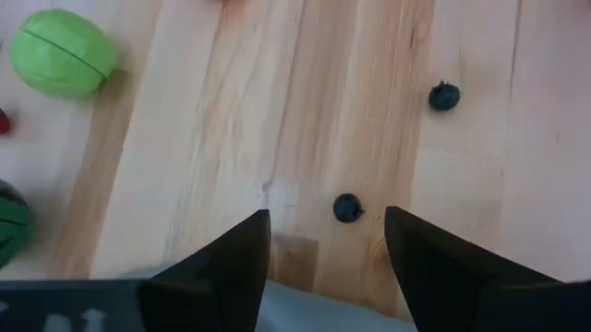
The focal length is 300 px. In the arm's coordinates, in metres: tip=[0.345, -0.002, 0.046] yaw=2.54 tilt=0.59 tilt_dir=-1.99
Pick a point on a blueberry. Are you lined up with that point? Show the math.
Blueberry: pixel (348, 208)
Going straight down, the gripper lands at: (330, 227)
Offset right in the image ≈ 0.010 m
Offset up in the image ≈ 0.009 m
Image right, in the arm's axes = (cos(yaw), sin(yaw)) = (cos(2.54), sin(2.54)) = (-0.824, 0.566)
Image up, in the arm's axes = (-sin(yaw), cos(yaw)) = (-0.566, -0.824)
Move = offset right · image right + offset up · image up = 0.010 · (-0.824, 0.566) + 0.009 · (-0.566, -0.824) = (-0.013, -0.002) m
Goal = tip + move = (0.345, -0.002) + (-0.013, -0.002) = (0.332, -0.004) m
Length of the move = √((-0.013)² + (-0.002)²) = 0.013 m
Lined up (within 0.02 m)? 0.013 < 0.02, so yes
